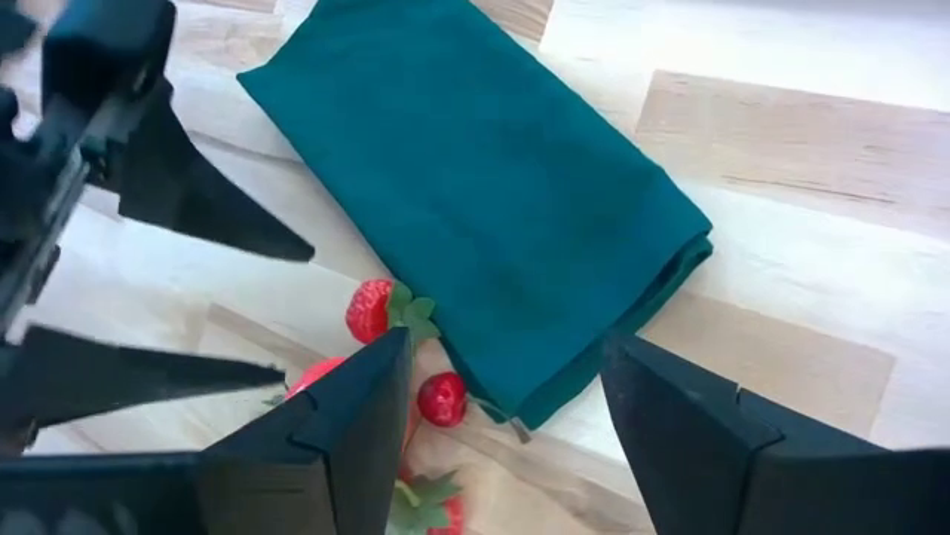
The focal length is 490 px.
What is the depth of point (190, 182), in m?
0.172
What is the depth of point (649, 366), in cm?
8.5
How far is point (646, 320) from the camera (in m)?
0.196
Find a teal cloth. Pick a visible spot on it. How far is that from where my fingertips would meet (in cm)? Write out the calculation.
Where the fingertips would meet: pixel (520, 350), depth ≈ 10.9 cm
Teal cloth: pixel (475, 193), depth ≈ 22.2 cm
Forward = object depth - fingertip depth = 22.2 - 10.9 = 11.3 cm
Right of the fingertips ≈ -1.0 cm
Down from the fingertips ≈ -5.2 cm
Straight-line distance = √(forward² + right² + down²) = √(11.3² + (-1.0)² + (-5.2)²) = 12.5 cm
